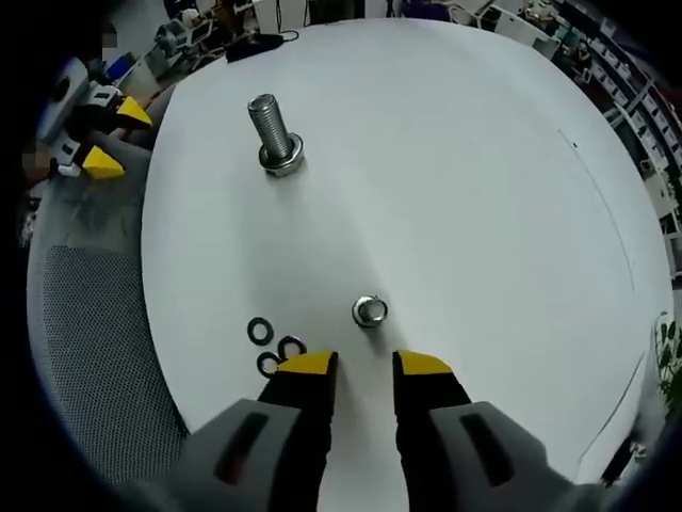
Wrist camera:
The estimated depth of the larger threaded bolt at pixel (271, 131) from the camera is 12.7 centimeters.
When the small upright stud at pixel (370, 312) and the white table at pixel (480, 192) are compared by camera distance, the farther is the white table.
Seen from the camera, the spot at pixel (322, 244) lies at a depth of 15.3 centimeters.
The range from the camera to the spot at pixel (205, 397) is 12.0 centimeters.
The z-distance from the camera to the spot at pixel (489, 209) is 16.0 centimeters.
